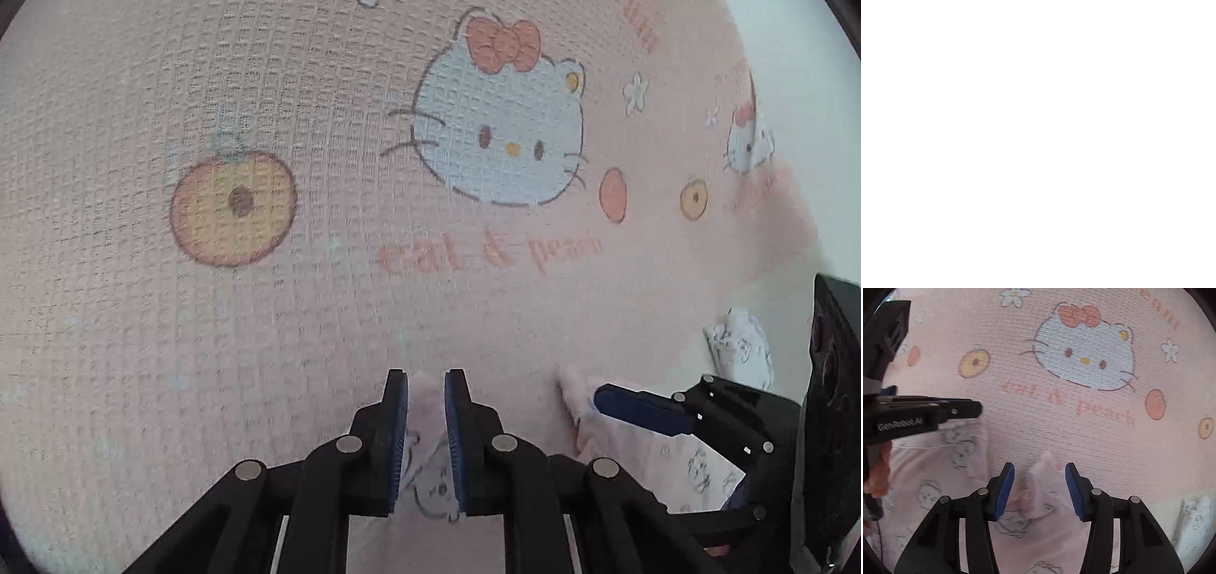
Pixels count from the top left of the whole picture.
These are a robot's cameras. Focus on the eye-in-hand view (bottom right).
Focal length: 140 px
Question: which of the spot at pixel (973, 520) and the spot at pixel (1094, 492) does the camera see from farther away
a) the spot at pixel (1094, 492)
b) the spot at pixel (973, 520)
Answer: a

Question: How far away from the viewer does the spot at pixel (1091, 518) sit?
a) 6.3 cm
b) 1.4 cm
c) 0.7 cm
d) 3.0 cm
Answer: a

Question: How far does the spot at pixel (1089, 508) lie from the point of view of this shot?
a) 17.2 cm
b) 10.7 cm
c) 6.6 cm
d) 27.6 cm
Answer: c

